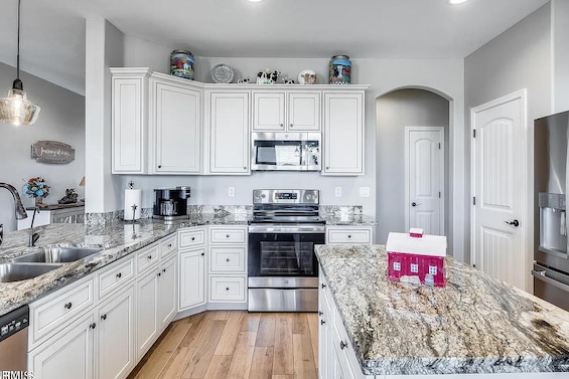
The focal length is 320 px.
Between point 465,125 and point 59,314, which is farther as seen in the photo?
point 465,125

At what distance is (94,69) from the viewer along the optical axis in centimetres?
281

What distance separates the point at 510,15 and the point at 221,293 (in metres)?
3.60

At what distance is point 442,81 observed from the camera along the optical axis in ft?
12.1

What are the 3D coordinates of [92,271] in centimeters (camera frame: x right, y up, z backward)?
(-97, -41, -161)

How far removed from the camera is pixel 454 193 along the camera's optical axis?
12.1 feet

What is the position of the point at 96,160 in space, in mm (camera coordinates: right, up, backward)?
(-1686, 263, -2839)

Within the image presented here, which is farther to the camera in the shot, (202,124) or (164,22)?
(202,124)

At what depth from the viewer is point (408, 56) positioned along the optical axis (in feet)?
11.8

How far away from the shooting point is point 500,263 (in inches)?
120

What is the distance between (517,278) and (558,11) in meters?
2.17

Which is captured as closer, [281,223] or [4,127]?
[281,223]

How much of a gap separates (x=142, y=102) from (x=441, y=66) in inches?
130

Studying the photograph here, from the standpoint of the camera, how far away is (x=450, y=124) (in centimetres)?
376

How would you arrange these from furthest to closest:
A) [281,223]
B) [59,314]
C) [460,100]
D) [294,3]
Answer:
1. [460,100]
2. [281,223]
3. [294,3]
4. [59,314]

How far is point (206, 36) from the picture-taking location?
311 cm

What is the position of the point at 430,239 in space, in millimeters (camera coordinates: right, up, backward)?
(581, -199, -1280)

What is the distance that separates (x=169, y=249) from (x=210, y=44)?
2119mm

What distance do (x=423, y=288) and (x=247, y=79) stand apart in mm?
2951

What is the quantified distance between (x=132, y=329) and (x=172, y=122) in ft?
6.29

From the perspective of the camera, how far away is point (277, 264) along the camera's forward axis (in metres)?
3.13

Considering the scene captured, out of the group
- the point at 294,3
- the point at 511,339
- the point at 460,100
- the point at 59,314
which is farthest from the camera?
the point at 460,100

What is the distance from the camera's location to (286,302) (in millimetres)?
3139
